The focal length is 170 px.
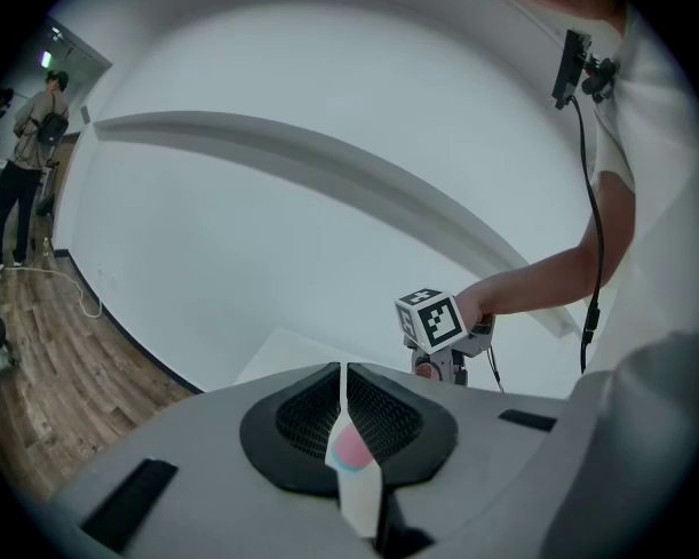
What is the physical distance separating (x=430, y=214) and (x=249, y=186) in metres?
0.82

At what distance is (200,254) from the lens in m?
0.66

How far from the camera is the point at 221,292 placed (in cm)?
68.6

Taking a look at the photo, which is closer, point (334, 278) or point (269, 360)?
point (269, 360)

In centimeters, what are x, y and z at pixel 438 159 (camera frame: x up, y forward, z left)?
(46.2, 54.6, -34.5)

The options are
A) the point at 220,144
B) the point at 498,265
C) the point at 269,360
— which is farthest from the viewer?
the point at 498,265

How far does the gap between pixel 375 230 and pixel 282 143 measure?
58.6cm

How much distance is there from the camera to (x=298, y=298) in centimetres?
71.5

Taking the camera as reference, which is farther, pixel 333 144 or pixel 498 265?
pixel 498 265

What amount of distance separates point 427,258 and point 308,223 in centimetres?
54.4

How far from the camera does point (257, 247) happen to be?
0.68 meters

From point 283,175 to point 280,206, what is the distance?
0.14m

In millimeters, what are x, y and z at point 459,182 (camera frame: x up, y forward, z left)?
(381, 563, -432)

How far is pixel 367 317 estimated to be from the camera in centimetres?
74.7

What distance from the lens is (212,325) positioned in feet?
2.29

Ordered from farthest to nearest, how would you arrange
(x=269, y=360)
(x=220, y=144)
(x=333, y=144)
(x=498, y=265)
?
(x=498, y=265) > (x=220, y=144) > (x=333, y=144) > (x=269, y=360)

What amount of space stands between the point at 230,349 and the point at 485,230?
1319mm

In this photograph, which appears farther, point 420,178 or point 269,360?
point 420,178

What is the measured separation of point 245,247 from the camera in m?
0.68

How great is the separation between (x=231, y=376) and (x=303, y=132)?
46.54 inches

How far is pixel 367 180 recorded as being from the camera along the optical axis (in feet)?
2.25

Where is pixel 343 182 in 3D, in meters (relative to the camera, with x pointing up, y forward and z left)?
(0.416, 0.681, 0.023)

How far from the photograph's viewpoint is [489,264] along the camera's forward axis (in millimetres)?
780
